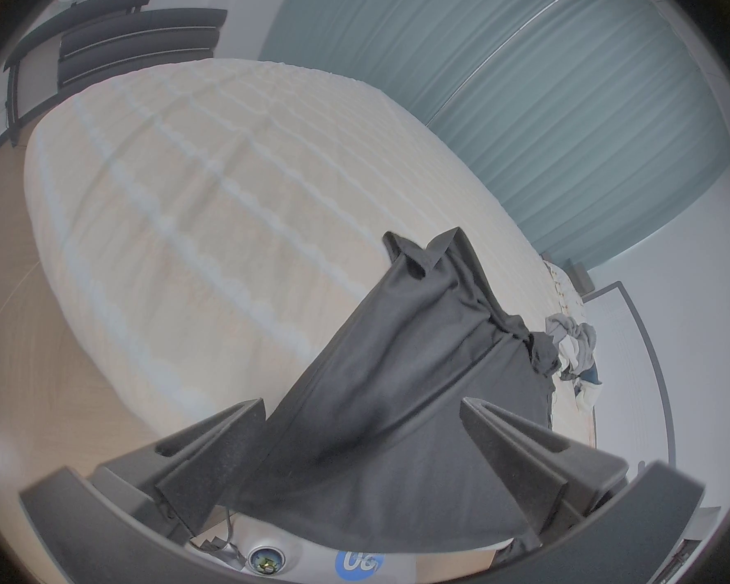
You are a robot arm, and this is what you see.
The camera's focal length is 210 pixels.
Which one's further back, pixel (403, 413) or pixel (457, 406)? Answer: Pixel (457, 406)
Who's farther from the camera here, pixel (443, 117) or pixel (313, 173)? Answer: Pixel (443, 117)
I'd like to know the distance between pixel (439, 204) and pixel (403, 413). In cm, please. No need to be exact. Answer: 41 centimetres
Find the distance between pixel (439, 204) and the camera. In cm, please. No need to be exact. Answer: 42 centimetres
